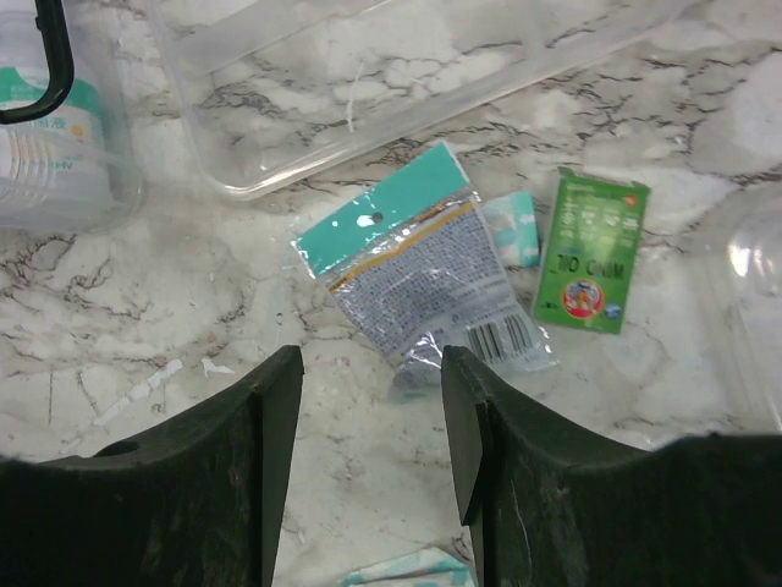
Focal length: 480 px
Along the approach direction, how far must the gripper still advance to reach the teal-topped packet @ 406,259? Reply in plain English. Approx. 0.056 metres.
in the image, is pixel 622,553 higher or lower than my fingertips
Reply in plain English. In the image, pixel 622,553 appears lower than the fingertips.
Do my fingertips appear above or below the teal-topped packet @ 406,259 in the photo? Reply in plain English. The fingertips appear below the teal-topped packet @ 406,259 in the photo.
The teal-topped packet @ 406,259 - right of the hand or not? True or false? true
